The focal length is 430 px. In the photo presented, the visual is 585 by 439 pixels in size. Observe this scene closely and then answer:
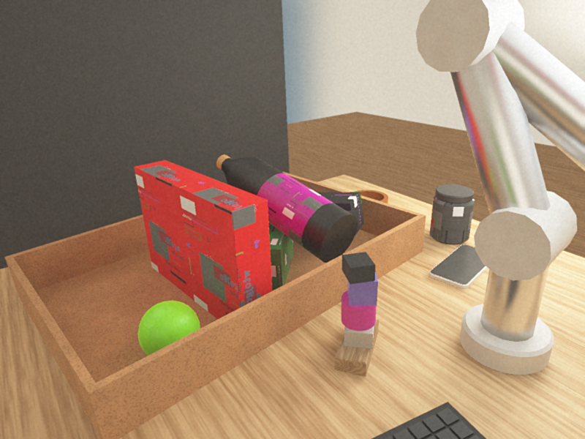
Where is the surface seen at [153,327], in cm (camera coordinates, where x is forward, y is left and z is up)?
(52.2, 16.9, -13.2)

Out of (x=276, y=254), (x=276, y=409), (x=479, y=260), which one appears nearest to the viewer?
(x=276, y=409)

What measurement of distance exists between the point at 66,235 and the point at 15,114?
0.329 m

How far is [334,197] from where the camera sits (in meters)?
0.815

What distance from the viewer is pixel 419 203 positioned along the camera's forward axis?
3.374 feet

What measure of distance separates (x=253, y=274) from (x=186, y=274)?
0.156 meters

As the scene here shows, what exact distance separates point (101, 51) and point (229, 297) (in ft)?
2.663

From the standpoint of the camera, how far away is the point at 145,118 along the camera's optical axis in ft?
3.865

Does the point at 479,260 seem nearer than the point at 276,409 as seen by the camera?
No

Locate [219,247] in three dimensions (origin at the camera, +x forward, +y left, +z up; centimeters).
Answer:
(56.9, 9.8, -3.7)

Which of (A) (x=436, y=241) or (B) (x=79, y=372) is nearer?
(B) (x=79, y=372)

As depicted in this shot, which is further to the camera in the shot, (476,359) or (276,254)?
(276,254)

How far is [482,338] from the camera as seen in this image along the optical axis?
53.0 centimetres

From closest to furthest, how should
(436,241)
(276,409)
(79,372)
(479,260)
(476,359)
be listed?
1. (79,372)
2. (276,409)
3. (476,359)
4. (479,260)
5. (436,241)

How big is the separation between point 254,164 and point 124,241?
295mm

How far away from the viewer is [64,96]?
1.052 meters

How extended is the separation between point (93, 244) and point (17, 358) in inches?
9.60

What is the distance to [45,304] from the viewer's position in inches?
27.34

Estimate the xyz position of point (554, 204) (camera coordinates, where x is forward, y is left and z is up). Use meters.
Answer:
(0.482, -0.296, 0.017)

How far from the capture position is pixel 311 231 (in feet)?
2.143

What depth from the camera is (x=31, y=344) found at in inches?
23.94

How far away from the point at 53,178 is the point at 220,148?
0.471 metres

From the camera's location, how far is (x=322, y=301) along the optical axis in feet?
2.093
